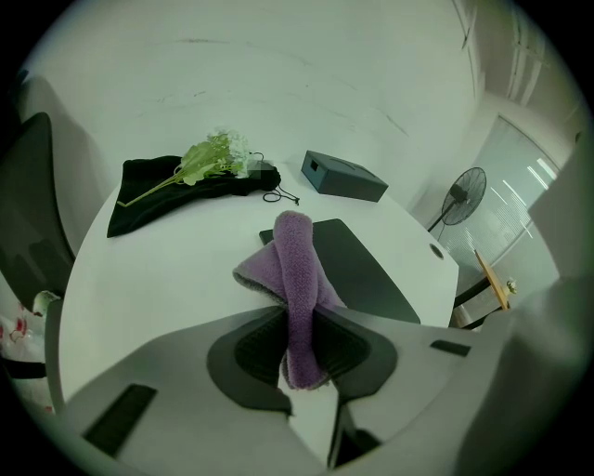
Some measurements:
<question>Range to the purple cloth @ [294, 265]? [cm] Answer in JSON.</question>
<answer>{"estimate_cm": 10.1}</answer>
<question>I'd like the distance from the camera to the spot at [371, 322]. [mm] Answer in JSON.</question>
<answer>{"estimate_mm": 68}</answer>
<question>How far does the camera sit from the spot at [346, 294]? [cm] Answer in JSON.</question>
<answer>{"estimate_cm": 15.3}</answer>
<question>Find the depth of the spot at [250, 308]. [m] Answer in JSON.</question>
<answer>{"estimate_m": 0.129}</answer>
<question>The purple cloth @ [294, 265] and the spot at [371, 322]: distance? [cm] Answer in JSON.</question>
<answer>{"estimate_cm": 6.2}</answer>
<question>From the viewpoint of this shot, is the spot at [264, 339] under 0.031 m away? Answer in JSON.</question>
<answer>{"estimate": false}</answer>
